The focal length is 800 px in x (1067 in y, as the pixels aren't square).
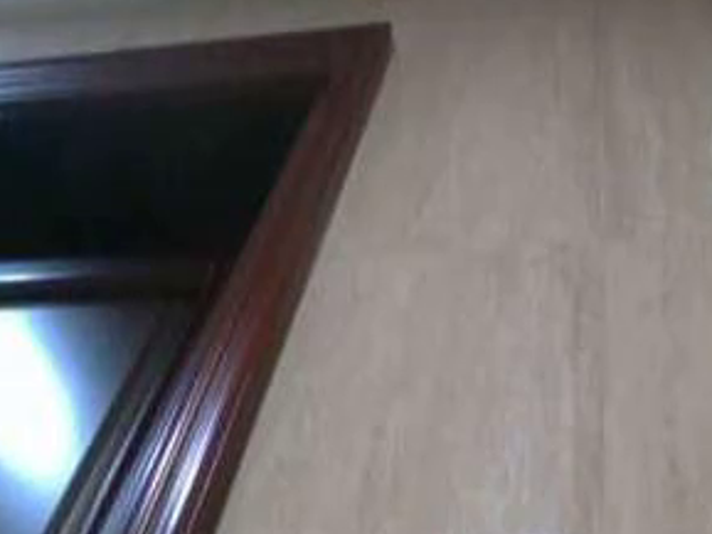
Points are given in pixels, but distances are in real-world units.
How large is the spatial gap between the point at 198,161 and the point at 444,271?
47.0 cm

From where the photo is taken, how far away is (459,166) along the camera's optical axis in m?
0.788

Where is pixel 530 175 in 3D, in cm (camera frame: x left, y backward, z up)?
(-16.4, -74.4, 6.5)

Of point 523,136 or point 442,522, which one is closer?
point 442,522

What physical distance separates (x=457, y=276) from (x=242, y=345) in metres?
0.174

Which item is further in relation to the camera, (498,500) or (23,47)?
(23,47)

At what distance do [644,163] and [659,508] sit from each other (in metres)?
0.337

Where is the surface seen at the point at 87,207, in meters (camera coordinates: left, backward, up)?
(0.329, -1.106, 0.051)

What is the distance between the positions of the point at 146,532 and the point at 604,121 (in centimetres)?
52.0

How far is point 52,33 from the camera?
131.0cm

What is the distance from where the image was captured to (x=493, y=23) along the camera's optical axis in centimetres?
102.1

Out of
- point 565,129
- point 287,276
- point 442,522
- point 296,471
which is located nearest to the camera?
point 442,522

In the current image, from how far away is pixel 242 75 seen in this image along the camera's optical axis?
101.6 centimetres

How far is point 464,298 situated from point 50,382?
1.556ft

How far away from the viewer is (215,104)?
40.15 inches

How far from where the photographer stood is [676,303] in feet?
1.873

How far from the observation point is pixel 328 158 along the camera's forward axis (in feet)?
2.736

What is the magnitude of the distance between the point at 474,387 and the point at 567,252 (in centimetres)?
14.4

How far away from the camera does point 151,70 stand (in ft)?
3.539

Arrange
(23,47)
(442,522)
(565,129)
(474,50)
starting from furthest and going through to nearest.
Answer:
(23,47), (474,50), (565,129), (442,522)

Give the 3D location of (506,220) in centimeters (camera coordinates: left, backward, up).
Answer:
(-13.4, -70.4, 3.2)

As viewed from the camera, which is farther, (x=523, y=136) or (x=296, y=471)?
(x=523, y=136)

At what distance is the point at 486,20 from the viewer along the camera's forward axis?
1025 millimetres
